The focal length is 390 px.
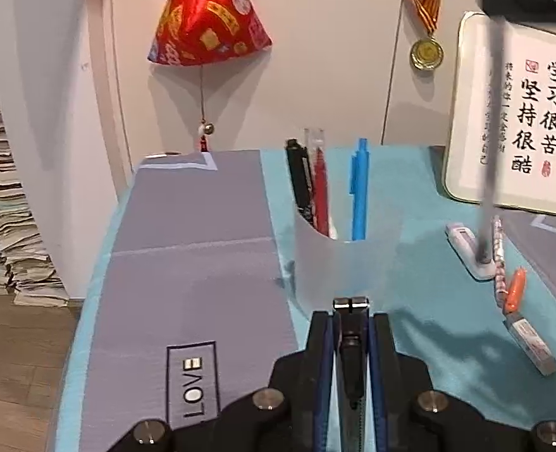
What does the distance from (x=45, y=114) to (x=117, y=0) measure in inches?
9.45

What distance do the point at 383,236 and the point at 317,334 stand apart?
0.147 m

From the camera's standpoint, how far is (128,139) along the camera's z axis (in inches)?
28.76

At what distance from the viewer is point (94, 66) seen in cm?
58.5

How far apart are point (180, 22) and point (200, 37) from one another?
3.7 centimetres

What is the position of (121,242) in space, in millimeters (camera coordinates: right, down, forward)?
(-164, 17, 381)

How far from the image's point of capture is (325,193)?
0.870 ft

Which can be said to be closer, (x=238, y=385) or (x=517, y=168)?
(x=238, y=385)

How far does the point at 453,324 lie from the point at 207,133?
472mm

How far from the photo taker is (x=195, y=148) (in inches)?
29.61

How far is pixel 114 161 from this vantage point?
71.5cm

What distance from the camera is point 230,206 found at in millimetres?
428

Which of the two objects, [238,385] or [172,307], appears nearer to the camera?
[238,385]

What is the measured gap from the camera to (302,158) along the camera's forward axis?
244mm

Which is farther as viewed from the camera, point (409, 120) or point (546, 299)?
point (409, 120)

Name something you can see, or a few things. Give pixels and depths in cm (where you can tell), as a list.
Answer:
- black utility knife [352, 384]: 11.0 cm
- blue pen [358, 188]: 27.9 cm
- white correction tape [471, 251]
- black pen [300, 184]: 25.0 cm
- framed calligraphy sign [525, 118]: 39.2 cm
- eraser [529, 344]: 25.3 cm

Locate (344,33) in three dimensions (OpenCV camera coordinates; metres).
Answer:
(0.106, -0.343, 0.625)

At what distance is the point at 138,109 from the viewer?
27.28 inches
